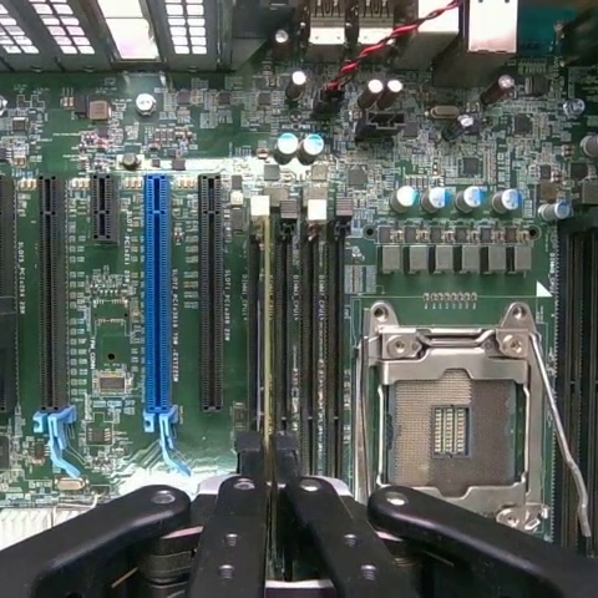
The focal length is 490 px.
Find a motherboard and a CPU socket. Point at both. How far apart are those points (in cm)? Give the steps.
Motherboard: pixel (218, 261), depth ≈ 18.9 cm
CPU socket: pixel (451, 395), depth ≈ 19.4 cm
Gap in the image plane ≈ 10.7 cm
Depth gap = 19.4 − 18.9 = 0.5 cm
Straight-line distance = √(gap in the image plane² + depth gap²) = √(10.7² + 0.5²) = 10.7 cm
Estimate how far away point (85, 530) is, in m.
0.089
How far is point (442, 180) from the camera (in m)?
0.195
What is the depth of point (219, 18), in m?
0.158
